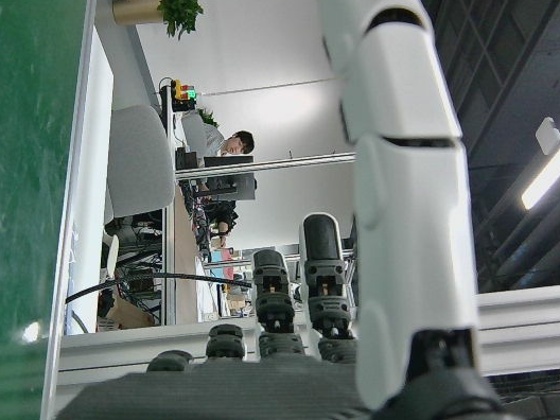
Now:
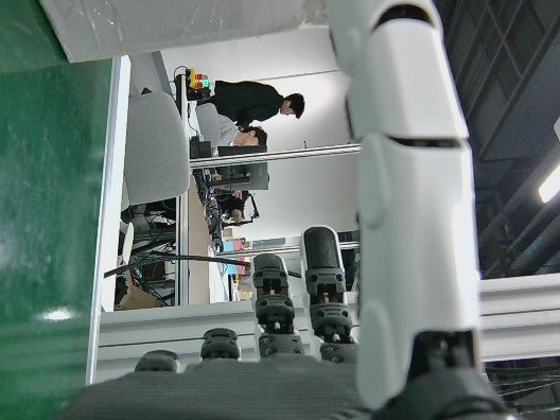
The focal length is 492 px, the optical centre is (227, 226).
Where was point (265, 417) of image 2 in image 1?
on the gripper
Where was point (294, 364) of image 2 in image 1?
on the gripper
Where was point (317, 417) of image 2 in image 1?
on the gripper
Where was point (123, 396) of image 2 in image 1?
on the gripper
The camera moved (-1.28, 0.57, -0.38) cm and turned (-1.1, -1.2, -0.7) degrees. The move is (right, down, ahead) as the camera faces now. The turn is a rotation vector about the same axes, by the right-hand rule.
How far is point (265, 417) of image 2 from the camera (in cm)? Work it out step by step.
In image 1: it moves with the camera, so can't triangulate
Estimated depth ~ 11.6 cm
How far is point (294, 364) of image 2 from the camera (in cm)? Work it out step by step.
In image 1: it moves with the camera, so can't triangulate
Estimated depth ~ 14.1 cm
